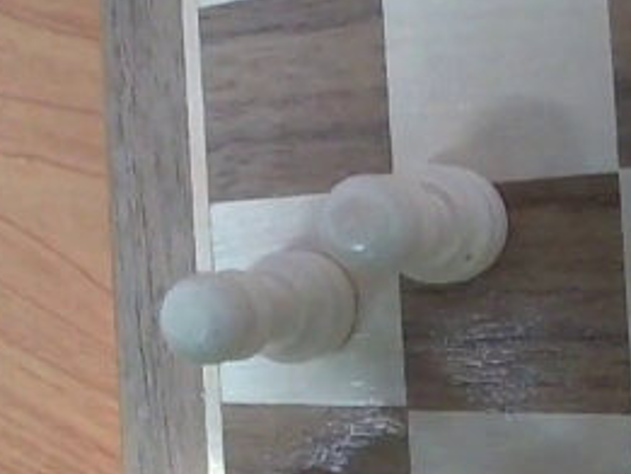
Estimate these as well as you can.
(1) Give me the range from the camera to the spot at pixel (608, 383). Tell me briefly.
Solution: About 115 millimeters.
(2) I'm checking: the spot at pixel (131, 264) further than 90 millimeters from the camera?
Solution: yes
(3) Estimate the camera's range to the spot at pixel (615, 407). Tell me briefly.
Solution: Looks like 114 millimeters.
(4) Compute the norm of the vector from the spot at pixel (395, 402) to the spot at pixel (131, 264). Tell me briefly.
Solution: Best guess: 49 millimeters.
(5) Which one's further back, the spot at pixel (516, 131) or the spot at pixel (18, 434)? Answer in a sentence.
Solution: The spot at pixel (18, 434) is farther.
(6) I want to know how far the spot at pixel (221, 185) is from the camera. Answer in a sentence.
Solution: It's about 143 millimeters away.
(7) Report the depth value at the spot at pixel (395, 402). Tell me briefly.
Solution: Looks like 129 millimeters.
